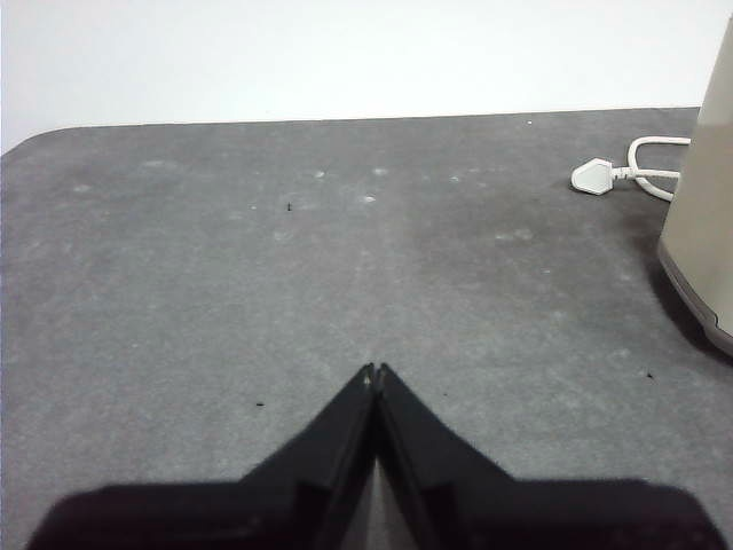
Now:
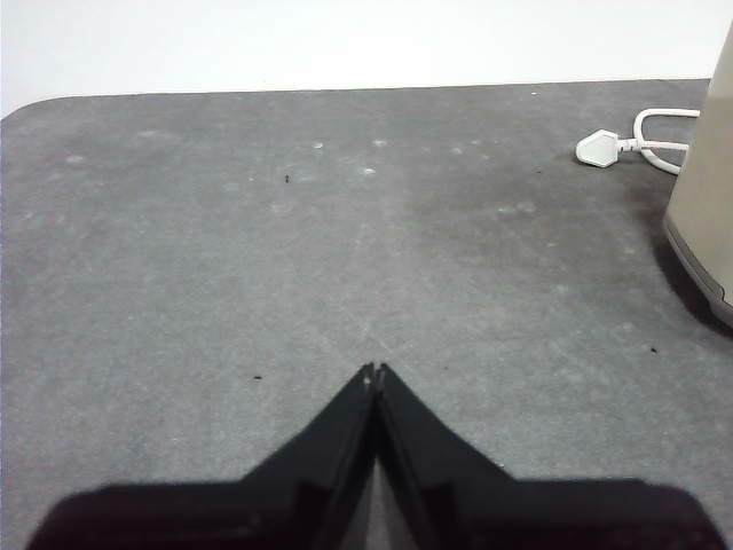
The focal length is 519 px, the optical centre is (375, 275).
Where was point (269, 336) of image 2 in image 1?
[271, 363]
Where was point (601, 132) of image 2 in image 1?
[596, 161]
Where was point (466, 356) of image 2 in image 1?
[465, 383]
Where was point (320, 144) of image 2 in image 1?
[321, 173]
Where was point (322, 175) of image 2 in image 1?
[323, 204]
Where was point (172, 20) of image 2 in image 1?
[178, 53]
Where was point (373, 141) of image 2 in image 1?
[374, 170]
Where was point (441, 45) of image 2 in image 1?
[439, 76]
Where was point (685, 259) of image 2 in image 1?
[679, 286]
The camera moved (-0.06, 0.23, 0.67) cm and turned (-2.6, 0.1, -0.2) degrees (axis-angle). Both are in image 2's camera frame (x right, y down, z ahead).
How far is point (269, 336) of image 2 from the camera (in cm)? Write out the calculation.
Same point in image 1: (271, 363)
Lens distortion: small
Without the rotation = (271, 363) rotated by (2.6, -0.1, 0.2) degrees = (270, 339)
Shift in y = 339 − 336 = 3 px, too small to triangulate
Depth ≈ 30.2 cm
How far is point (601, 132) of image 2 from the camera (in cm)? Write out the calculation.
Same point in image 1: (596, 161)
Lens distortion: small
Without the rotation = (596, 161) rotated by (2.6, -0.1, 0.2) degrees = (598, 137)
Shift in y = 137 − 132 = 5 px, too small to triangulate
Depth ≈ 49.7 cm
